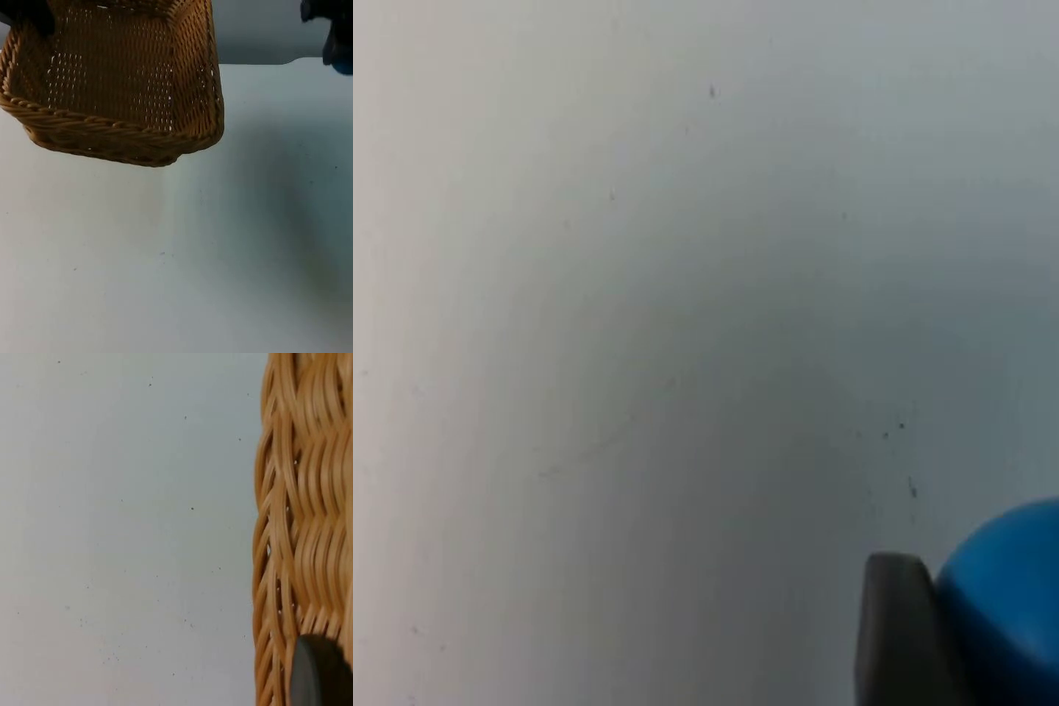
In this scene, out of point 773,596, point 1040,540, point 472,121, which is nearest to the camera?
point 1040,540

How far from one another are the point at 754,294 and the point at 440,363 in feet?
0.348

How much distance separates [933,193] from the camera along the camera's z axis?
0.974ft

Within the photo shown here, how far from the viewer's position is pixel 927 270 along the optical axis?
0.960 ft

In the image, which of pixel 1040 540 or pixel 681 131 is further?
pixel 681 131

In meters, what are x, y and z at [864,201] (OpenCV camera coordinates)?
(0.053, -0.051, 0.299)

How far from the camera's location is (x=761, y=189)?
30.2 centimetres

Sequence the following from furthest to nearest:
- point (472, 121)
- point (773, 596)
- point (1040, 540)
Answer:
point (472, 121) → point (773, 596) → point (1040, 540)

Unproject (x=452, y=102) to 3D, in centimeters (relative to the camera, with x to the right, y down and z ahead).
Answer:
(-8.7, -8.6, 31.7)

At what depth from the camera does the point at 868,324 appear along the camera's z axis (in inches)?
11.46

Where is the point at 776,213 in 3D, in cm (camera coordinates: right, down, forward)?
(2.3, -4.7, 30.0)

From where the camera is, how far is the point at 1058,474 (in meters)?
0.277

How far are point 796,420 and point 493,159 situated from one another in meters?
0.136

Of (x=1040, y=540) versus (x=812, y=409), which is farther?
(x=812, y=409)

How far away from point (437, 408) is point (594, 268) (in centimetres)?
6.9

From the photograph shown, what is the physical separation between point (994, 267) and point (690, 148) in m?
0.109

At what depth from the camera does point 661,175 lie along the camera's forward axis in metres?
0.306

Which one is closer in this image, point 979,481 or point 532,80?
point 979,481

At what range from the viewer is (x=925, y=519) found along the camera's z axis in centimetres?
27.8

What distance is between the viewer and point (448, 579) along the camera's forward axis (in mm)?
287

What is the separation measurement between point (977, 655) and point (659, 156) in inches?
9.06

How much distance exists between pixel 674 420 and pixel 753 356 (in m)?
0.033

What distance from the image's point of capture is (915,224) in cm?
29.6
